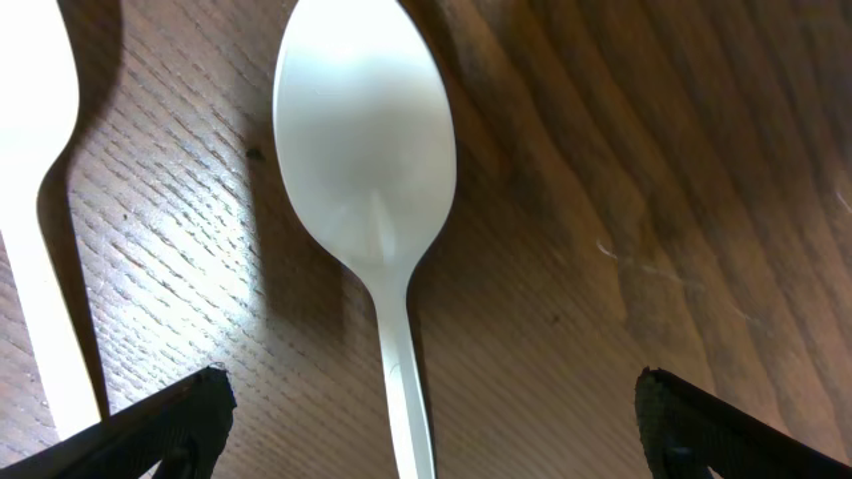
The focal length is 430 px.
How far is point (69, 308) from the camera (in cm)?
10.9
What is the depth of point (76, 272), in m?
0.105
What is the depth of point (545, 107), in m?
0.103
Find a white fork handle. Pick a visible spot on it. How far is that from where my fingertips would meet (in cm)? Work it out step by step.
Where the fingertips would meet: pixel (424, 393), depth ≈ 9.5 cm
White fork handle: pixel (67, 381), depth ≈ 11.5 cm
Forward = object depth − fingertip depth = 11.5 − 9.5 = 2.0 cm
Right of the fingertips ≈ -9.7 cm
Down from the fingertips ≈ 0.4 cm
Distance = √(forward² + right² + down²) = √(2.0² + (-9.7)² + 0.4²) = 9.9 cm
